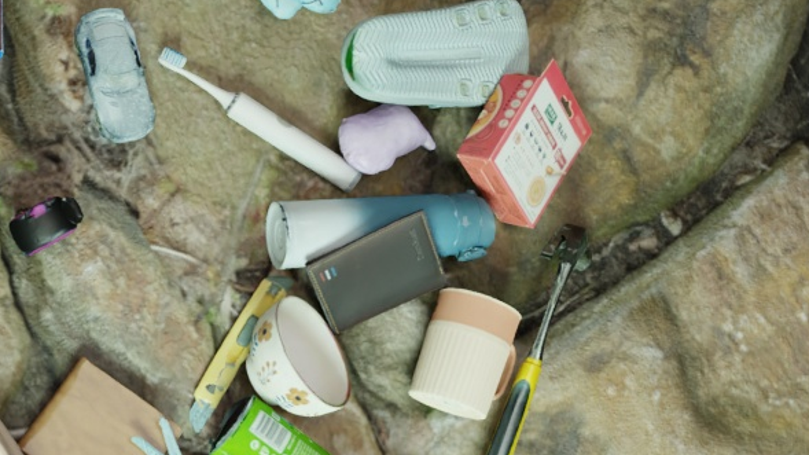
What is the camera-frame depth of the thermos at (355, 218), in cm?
120.5
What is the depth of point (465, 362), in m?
1.182
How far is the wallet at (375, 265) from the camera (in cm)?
118.2
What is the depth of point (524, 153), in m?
1.220
